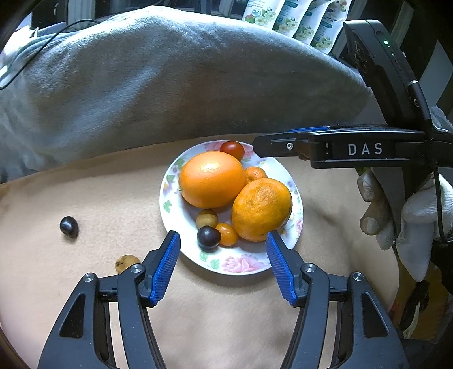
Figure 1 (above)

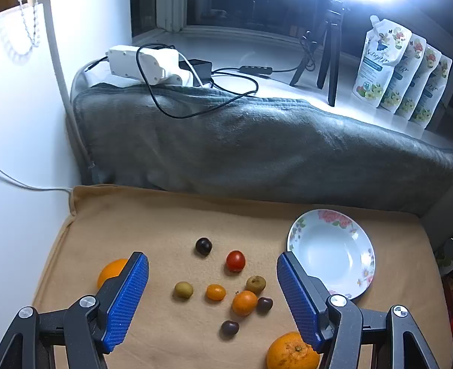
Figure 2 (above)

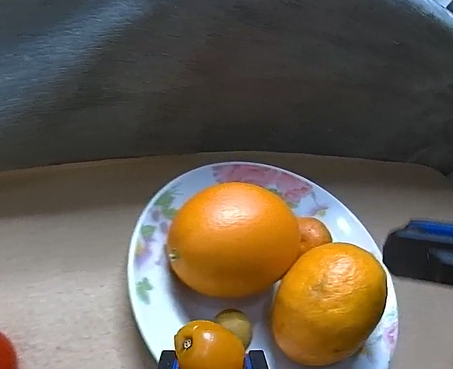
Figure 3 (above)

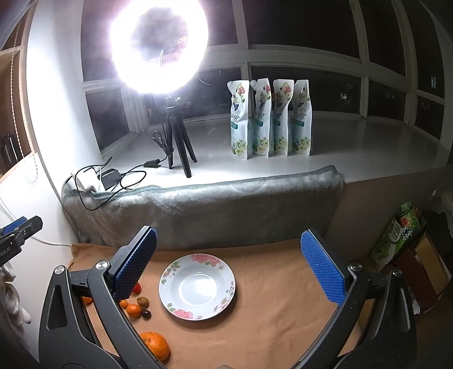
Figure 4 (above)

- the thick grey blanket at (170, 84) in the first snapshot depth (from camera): 157 mm.
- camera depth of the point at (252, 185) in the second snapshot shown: 385 mm.
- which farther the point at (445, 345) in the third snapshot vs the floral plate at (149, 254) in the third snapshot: The point at (445, 345) in the third snapshot.
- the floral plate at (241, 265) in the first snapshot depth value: 168 mm.
